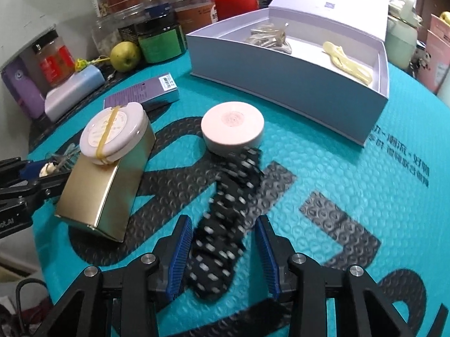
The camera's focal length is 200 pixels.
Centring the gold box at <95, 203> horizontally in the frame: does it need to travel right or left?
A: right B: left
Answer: A: right
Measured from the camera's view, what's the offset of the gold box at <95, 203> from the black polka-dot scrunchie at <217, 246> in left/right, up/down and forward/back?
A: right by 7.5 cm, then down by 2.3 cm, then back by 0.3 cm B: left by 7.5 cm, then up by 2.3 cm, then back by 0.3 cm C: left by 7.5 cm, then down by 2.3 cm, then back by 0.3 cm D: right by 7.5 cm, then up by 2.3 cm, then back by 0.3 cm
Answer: B: left by 7.5 cm, then up by 2.3 cm, then back by 0.3 cm
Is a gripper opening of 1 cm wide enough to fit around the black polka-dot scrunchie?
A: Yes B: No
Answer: B: No
